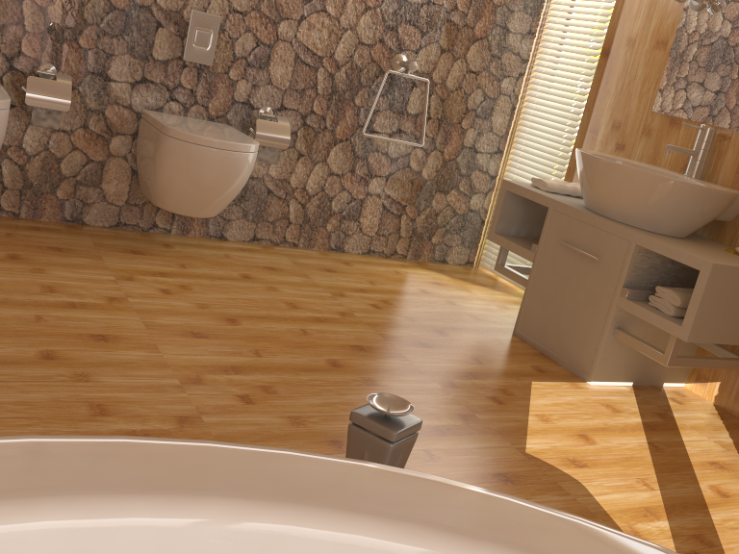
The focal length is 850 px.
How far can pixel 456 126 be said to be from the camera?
163 inches

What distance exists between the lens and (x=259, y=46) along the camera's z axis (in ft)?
11.7

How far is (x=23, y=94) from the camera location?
127 inches

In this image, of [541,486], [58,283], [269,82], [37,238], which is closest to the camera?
[541,486]

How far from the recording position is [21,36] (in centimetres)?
316

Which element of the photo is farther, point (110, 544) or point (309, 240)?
point (309, 240)

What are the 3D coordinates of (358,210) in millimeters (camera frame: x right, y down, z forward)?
(-52, -316, 4038)

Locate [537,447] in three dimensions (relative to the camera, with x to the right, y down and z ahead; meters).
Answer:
(0.47, 0.48, 2.38)

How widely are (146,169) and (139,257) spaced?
350 mm

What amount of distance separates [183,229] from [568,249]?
5.33 feet

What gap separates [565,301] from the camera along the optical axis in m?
3.17

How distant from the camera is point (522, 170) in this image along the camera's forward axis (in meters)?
4.21

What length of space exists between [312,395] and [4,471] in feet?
6.42

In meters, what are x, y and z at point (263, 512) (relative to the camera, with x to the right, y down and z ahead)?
(-0.06, 0.12, 0.45)

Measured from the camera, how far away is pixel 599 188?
10.1ft

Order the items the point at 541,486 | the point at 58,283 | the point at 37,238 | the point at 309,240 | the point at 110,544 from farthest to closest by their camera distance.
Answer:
the point at 309,240 > the point at 37,238 > the point at 58,283 > the point at 541,486 > the point at 110,544

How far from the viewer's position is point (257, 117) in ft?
12.0

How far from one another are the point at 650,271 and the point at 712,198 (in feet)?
1.06

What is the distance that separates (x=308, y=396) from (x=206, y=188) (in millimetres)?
1148

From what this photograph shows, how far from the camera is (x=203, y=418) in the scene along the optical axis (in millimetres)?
2090

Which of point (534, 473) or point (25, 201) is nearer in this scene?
point (534, 473)

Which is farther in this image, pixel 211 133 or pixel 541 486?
pixel 211 133

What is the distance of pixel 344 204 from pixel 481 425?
1.78 meters
